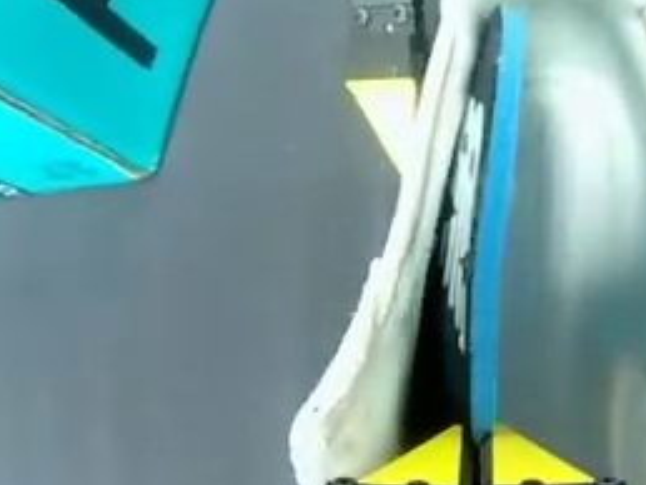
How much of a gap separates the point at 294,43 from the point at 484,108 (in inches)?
6.67

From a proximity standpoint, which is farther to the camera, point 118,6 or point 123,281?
point 123,281

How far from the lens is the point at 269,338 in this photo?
21.9 centimetres

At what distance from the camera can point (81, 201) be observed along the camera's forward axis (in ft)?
0.99

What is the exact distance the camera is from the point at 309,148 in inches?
9.17

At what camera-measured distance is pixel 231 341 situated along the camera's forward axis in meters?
0.23

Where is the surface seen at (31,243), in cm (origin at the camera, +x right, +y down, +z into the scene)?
(-20.3, 0.2, 32.2)

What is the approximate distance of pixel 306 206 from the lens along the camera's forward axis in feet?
0.74

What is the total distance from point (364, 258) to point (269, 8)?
156 millimetres

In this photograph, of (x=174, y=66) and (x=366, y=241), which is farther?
(x=174, y=66)

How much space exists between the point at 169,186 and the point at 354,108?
0.11 meters

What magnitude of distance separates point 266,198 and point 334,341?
0.07m

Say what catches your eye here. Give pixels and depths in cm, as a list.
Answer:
- blue insole (492, 206): 10.8 cm

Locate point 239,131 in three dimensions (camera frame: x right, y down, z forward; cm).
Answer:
(-4.3, -5.3, 25.5)

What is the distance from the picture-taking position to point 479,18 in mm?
109

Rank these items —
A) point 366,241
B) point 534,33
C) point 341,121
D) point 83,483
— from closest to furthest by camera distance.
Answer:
point 534,33 → point 366,241 → point 341,121 → point 83,483

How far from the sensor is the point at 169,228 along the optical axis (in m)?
0.26

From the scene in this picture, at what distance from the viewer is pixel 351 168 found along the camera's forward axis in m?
0.22
